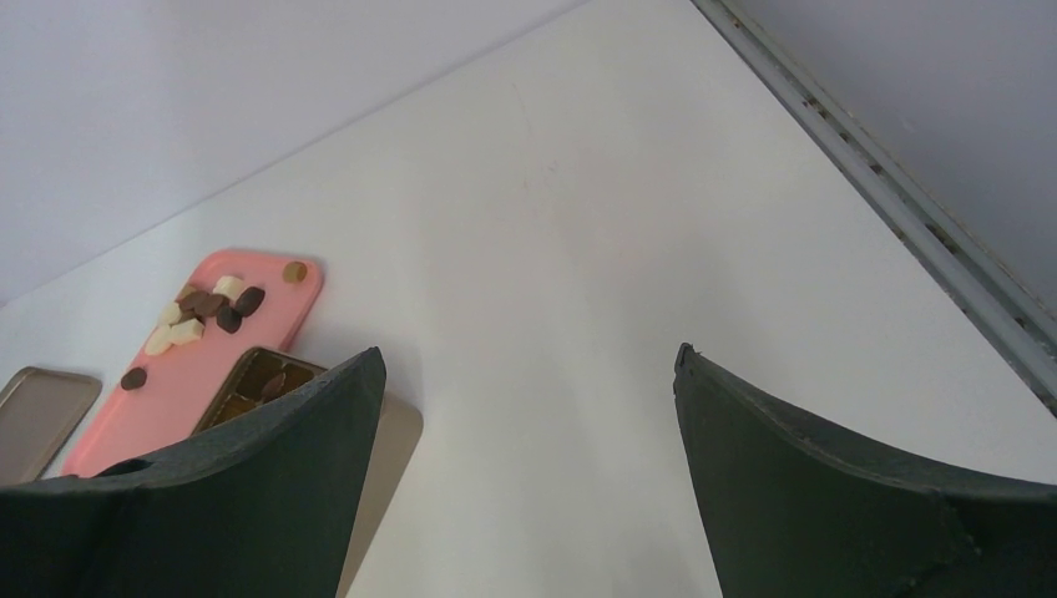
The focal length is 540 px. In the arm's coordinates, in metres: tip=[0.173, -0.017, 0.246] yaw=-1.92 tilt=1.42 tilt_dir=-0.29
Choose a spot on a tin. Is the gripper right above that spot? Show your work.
Tin: pixel (267, 380)
Where the gripper would land: (663, 503)
Error right in the image ≈ -0.344 m
Error up in the image ≈ 0.121 m
Image right, in the arm's axes = (cos(yaw), sin(yaw)) = (cos(-1.92), sin(-1.92)) = (-0.342, -0.940)
Image up, in the arm's axes = (-sin(yaw), cos(yaw)) = (0.940, -0.342)
Move = error right · image right + error up · image up = -0.344 · (-0.342, -0.940) + 0.121 · (0.940, -0.342) = (0.231, 0.282) m
Target = tip + move = (0.173, -0.017) + (0.231, 0.282) = (0.404, 0.265) m
Length of the move = √(0.231² + 0.282²) = 0.365 m
Lined up (within 0.02 m)? 0.365 ≥ 0.02, so no
